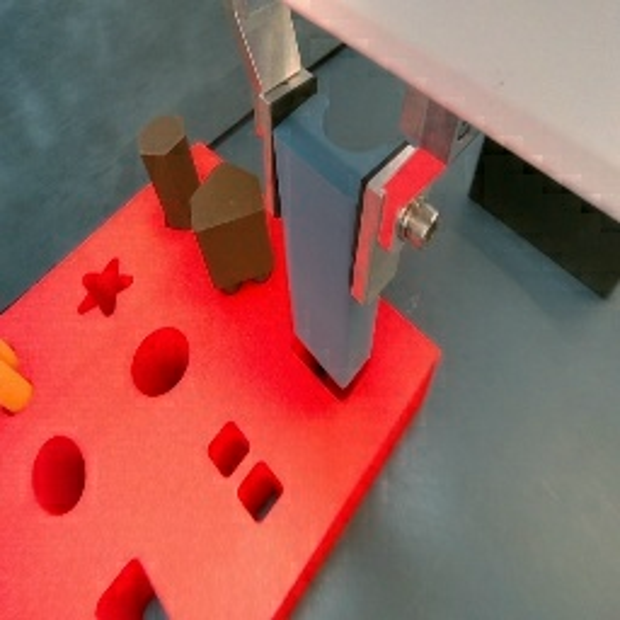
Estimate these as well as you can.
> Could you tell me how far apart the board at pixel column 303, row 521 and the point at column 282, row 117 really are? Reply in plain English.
Between the board at pixel column 303, row 521 and the point at column 282, row 117, the distance is 13.8cm.
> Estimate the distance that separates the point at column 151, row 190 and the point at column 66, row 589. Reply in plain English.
Straight-line distance, the point at column 151, row 190 to the point at column 66, row 589: 20.4cm.
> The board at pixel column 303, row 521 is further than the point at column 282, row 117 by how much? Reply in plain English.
The front-to-back separation from the point at column 282, row 117 back to the board at pixel column 303, row 521 is 5.1cm.
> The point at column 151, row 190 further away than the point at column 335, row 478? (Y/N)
Y
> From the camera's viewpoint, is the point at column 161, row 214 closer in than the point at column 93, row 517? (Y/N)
N
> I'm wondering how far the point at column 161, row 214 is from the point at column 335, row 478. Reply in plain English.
A string stretched from the point at column 335, row 478 to the point at column 161, row 214 would measure 19.1cm.
